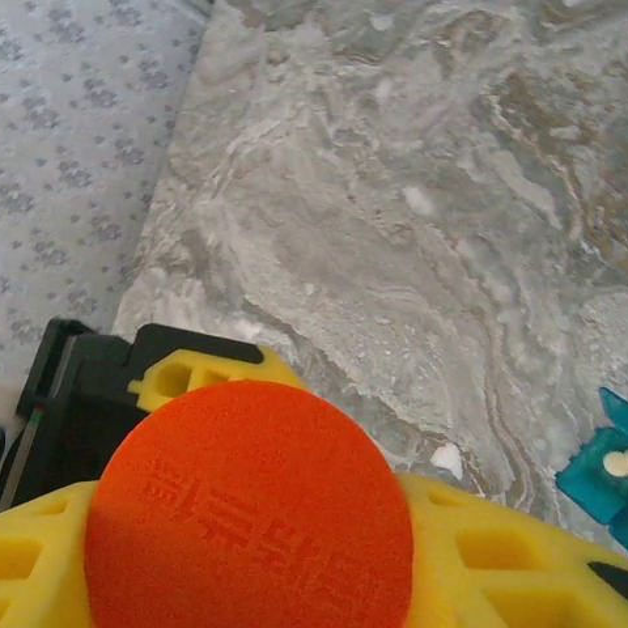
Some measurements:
Q1. After rotating the image 180 degrees, is the white pill at x=618, y=465 on the left or right of the orange cap at x=247, y=509?
A1. left

Q2. Suppose someone rolled the white pill at x=618, y=465 directly at the orange cap at x=247, y=509. Would it head toward the right or left of the photo?
A2. left

Q3. If I tell someone to run a cable straight from the camera to one object, which needs more cable, the orange cap at x=247, y=509 or the white pill at x=618, y=465?
A3. the white pill

